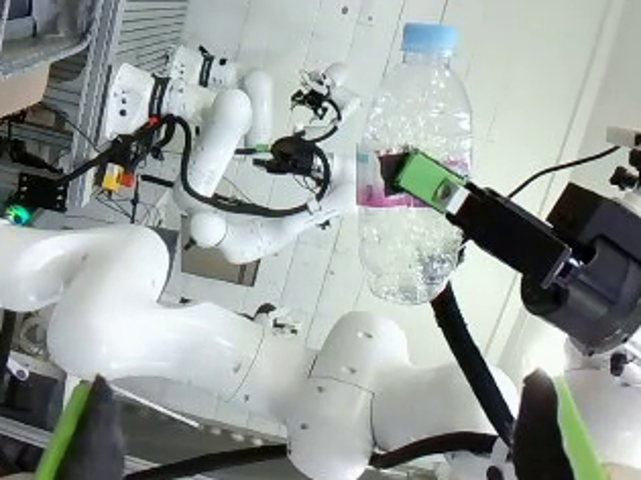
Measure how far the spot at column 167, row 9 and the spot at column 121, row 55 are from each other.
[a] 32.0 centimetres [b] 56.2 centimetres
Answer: b
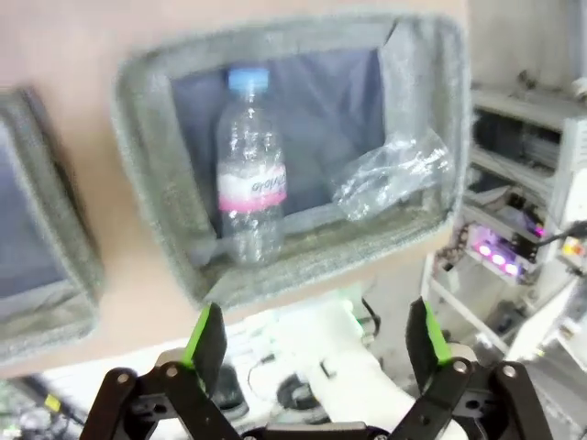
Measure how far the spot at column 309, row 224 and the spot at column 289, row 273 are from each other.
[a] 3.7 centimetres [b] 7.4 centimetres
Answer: b
